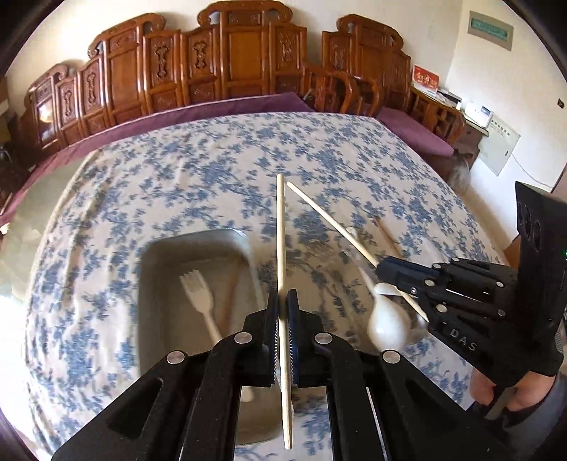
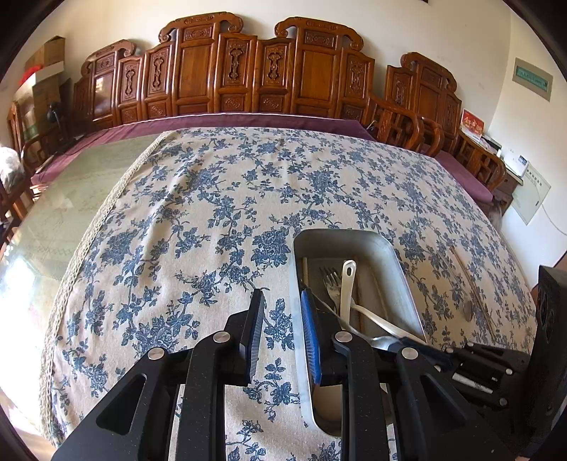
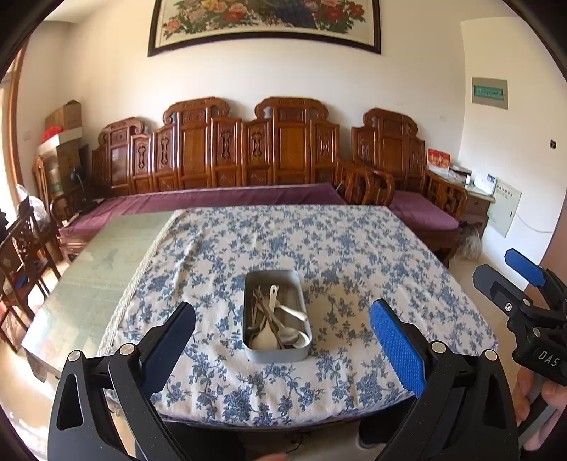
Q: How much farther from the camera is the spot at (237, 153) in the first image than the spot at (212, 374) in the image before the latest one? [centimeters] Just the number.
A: 36.2
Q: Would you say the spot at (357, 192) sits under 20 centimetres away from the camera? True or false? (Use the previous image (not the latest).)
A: false
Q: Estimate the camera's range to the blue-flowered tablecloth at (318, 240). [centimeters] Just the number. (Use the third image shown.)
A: 71.2
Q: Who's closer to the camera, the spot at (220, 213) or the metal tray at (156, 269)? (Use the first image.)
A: metal tray at (156, 269)
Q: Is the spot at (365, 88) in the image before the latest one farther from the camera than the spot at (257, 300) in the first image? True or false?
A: true
